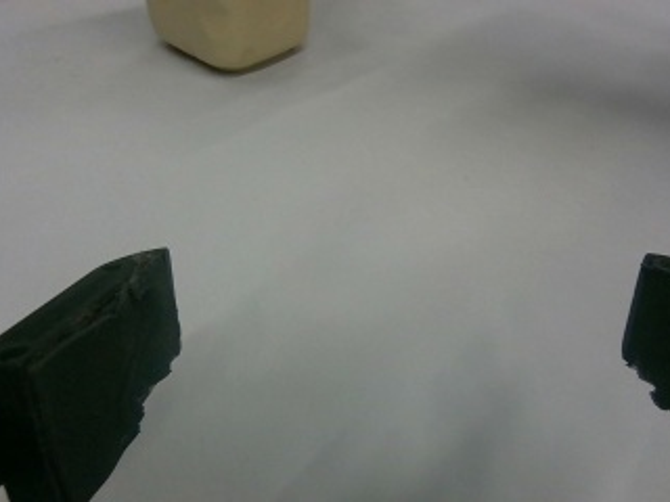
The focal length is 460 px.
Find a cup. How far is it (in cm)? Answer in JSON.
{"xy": [229, 26], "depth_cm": 25.5}
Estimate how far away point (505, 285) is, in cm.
19.0
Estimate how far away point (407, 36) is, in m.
0.344
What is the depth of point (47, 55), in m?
0.276
